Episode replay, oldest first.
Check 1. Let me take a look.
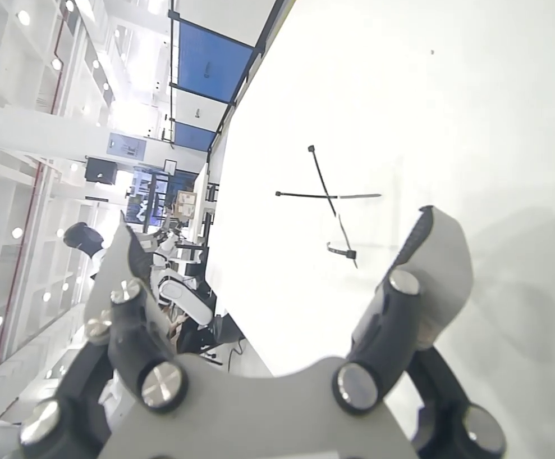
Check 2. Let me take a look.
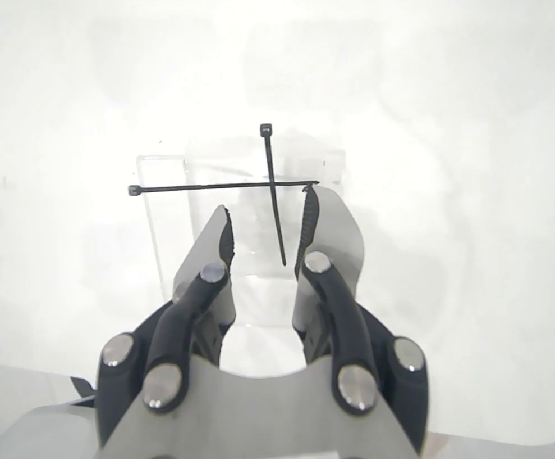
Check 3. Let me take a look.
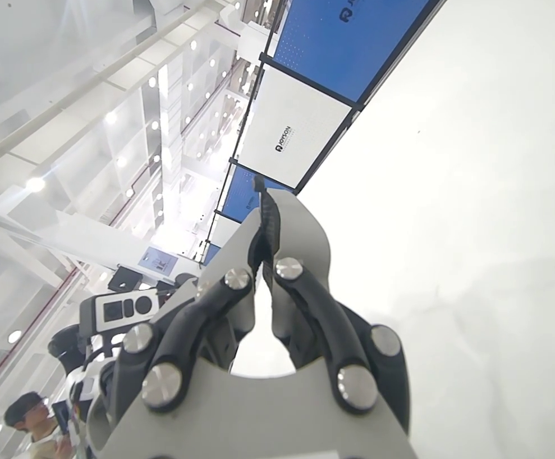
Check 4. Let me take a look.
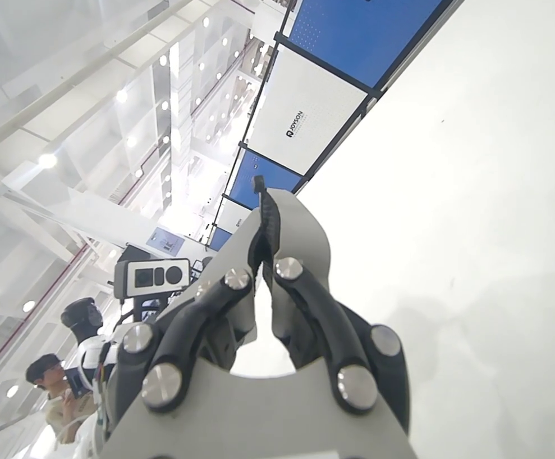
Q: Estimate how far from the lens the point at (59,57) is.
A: 536.4 cm.
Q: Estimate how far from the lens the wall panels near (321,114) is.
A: 263.7 cm.
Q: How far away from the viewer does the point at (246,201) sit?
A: 419.3 cm.
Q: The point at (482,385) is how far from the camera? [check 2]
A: 20.0 cm.
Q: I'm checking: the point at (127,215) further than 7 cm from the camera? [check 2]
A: Yes.
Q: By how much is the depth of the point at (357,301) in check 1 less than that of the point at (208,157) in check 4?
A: 830.9 cm.
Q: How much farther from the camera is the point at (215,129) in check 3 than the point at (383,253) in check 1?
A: 828.6 cm.
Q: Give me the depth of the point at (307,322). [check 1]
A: 25.8 cm.
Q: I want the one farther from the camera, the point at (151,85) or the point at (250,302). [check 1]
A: The point at (151,85).
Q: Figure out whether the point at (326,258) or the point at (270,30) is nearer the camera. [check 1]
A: The point at (326,258).
